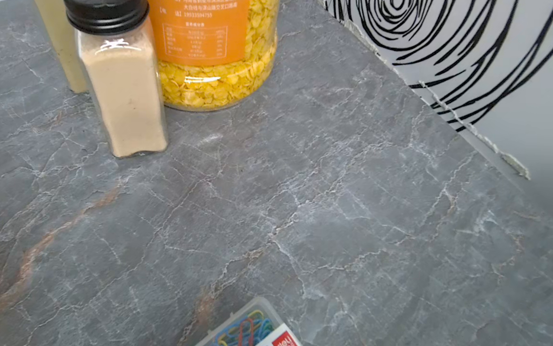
Question: I need to know: is the spot at pixel (528, 302) over 50 cm from the camera?
1. No
2. Yes
Answer: 1.

Question: How far away does the spot at pixel (362, 269) sit from the point where this was shot?
1. 13.7 cm
2. 8.7 cm
3. 21.4 cm
Answer: 3.

Question: Depth-wise, which is further back, the spot at pixel (36, 260) or the spot at pixel (506, 215)?
1. the spot at pixel (36, 260)
2. the spot at pixel (506, 215)
Answer: 2.

Question: The spot at pixel (28, 131) to the spot at pixel (506, 215), how far?
1. 72.3 cm
2. 36.7 cm
3. 18.6 cm
4. 9.4 cm
Answer: 2.

Question: The spot at pixel (28, 131) is how far from the camera?
1. 22.6 cm
2. 12.3 cm
Answer: 1.

Question: Taking depth into account, what's the distance between the spot at pixel (362, 269) and the spot at pixel (391, 219)?
1. 2.4 cm
2. 4.6 cm
Answer: 2.

Question: From the camera, how far is the spot at pixel (304, 142)?
1. 26.8 cm
2. 13.1 cm
3. 18.7 cm
4. 9.2 cm
Answer: 1.

Question: Between the spot at pixel (304, 142) and the spot at pixel (528, 302), how far is it?
1. 17.6 cm
2. 12.0 cm
Answer: 1.

